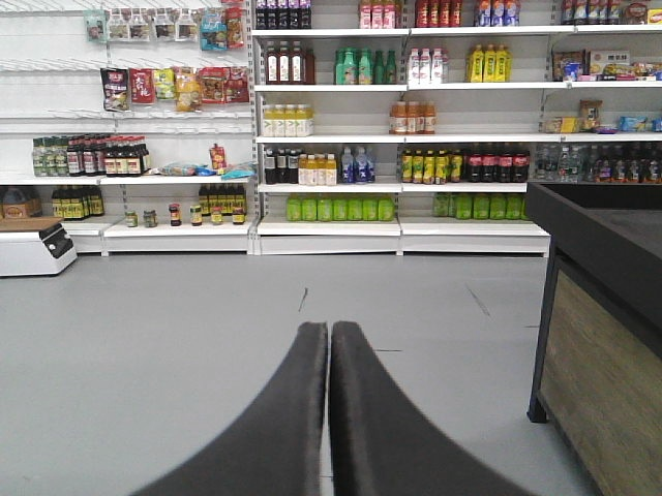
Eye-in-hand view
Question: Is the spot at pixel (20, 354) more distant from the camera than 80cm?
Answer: Yes

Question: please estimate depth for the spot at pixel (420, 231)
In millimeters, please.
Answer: 3056mm

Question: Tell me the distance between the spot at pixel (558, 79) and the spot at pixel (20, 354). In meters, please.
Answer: 3.058m

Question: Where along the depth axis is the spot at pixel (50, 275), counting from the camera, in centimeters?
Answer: 280.3cm

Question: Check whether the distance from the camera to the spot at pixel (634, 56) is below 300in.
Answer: Yes

